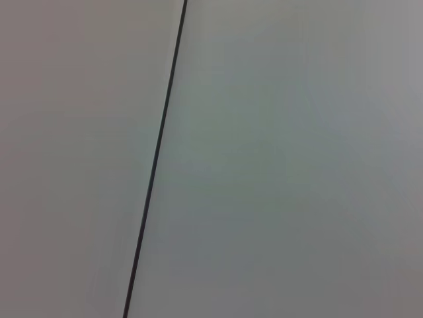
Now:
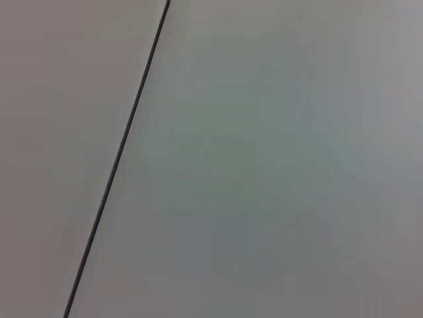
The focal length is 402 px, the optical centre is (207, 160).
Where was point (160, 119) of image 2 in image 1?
[190, 122]
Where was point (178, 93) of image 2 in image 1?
[205, 94]
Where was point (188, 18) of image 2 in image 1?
[206, 18]
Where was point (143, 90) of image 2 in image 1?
[170, 95]
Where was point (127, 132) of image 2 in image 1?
[160, 137]
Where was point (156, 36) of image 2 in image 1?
[177, 39]
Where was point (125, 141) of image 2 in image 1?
[159, 147]
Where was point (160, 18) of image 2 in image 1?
[179, 21]
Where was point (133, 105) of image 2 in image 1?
[163, 111]
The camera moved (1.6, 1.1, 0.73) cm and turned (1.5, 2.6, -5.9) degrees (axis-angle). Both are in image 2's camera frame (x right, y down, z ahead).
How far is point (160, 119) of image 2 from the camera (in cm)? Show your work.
Match in image 1: (190, 122)
Lens distortion: small
With the camera's turn undone = (190, 122) rotated by (-1.5, -2.6, 5.9) degrees = (175, 130)
Parallax in x = 175 - 160 = 15 px
Pixels from centre = 175 - 207 = -32 px
Depth = (focal length * move right - pixels from centre * move ahead) / parallax = (402 * 1.6 - (-32) * 0.73) / 15 = (643.2 - (-23.36)) / 15 = 666.56 / 15 = 44.4 cm
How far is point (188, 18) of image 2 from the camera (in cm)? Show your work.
Match in image 1: (206, 18)
Lens distortion: small
With the camera's turn undone = (206, 18) rotated by (-1.5, -2.6, 5.9) degrees = (202, 29)
Parallax in x = 202 - 188 = 14 px
Pixels from centre = 202 - 207 = -5 px
Depth = (focal length * move right - pixels from centre * move ahead) / parallax = (402 * 1.6 - (-5) * 0.73) / 14 = (643.2 - (-3.65)) / 14 = 646.85 / 14 = 46.2 cm
